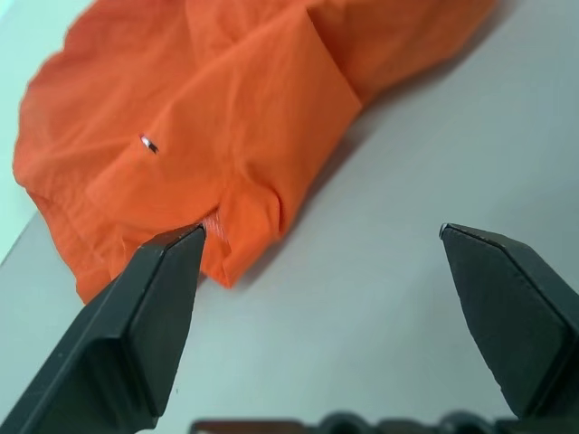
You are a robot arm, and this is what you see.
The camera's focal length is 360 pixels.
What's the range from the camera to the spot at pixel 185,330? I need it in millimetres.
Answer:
Approximately 84 mm.
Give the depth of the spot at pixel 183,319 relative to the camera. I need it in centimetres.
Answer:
Approximately 8.3 cm.
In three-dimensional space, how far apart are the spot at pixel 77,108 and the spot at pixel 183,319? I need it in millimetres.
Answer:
Approximately 310 mm.
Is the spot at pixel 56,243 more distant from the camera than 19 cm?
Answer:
Yes.
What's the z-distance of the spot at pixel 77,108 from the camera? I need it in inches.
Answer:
Approximately 12.4 in.
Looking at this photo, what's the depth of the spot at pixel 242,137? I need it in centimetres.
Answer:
Approximately 18.7 cm.
